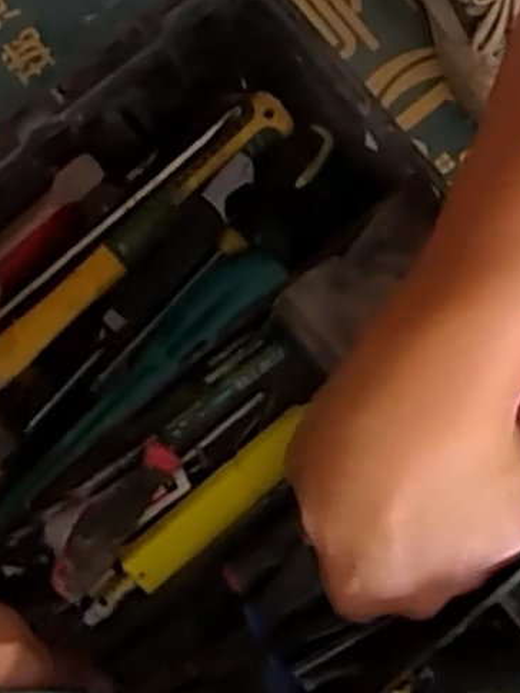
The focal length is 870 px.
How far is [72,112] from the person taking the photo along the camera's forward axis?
0.497m

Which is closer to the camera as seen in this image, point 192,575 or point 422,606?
point 422,606

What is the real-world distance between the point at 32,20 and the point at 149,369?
0.280 m

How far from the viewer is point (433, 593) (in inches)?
14.72

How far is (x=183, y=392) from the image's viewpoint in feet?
1.488

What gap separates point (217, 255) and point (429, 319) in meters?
0.266

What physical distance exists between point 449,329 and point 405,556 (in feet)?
0.337

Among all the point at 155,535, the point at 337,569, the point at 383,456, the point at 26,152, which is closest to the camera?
the point at 383,456

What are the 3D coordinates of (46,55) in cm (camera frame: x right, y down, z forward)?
(-16.1, -21.7, 61.7)

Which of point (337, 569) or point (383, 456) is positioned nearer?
point (383, 456)

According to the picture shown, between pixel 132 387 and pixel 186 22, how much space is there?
22.9 centimetres

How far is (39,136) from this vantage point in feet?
1.640

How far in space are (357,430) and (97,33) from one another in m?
0.417

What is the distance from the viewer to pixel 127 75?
499 mm

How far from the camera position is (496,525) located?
362mm

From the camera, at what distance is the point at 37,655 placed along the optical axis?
15.95 inches

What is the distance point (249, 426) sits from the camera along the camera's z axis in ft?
1.556

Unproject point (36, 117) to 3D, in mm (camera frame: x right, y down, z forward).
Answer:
(-133, -135, 495)

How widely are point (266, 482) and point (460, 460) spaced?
137mm

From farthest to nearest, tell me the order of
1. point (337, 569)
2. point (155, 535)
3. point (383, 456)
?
1. point (155, 535)
2. point (337, 569)
3. point (383, 456)

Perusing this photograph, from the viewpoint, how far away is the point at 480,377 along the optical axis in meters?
0.308

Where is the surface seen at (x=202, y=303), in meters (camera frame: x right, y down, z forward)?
(-0.037, -0.029, 0.559)
